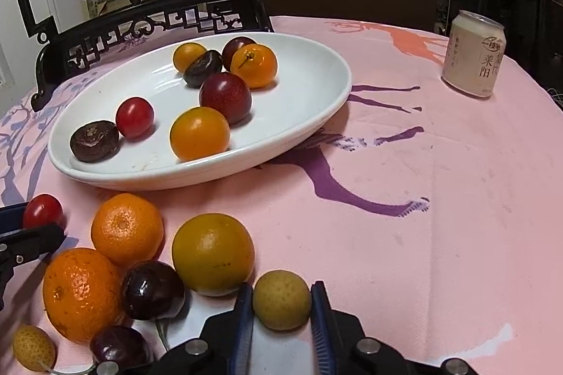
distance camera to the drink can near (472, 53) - 21.9cm
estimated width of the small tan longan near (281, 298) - 2.3cm
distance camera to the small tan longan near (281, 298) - 11.0cm
